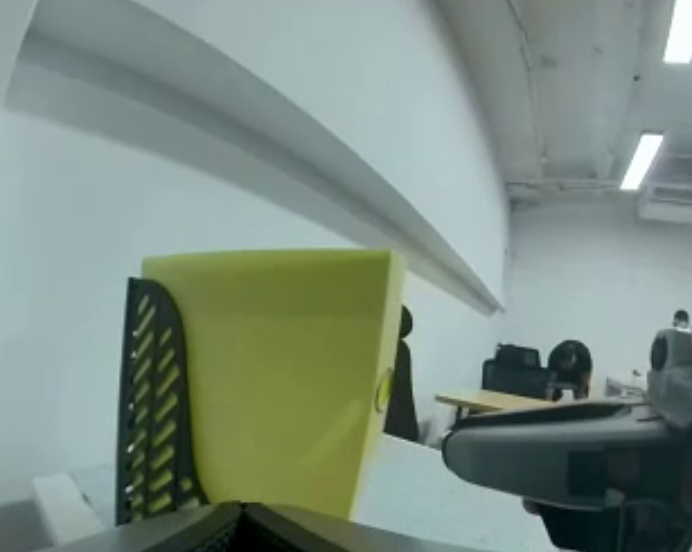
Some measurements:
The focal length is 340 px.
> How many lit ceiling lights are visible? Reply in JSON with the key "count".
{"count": 2}
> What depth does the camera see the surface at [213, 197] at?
about 70.4 centimeters
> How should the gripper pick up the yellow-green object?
Grip it gently by one of its thin upright walls and keep it level as you lift.
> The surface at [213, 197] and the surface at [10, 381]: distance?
about 54.0 centimeters
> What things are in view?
A yellow-green holder with a dark slotted side panel, a white table, a grey robot arm, a wooden-topped desk, black chairs and ceiling lights.
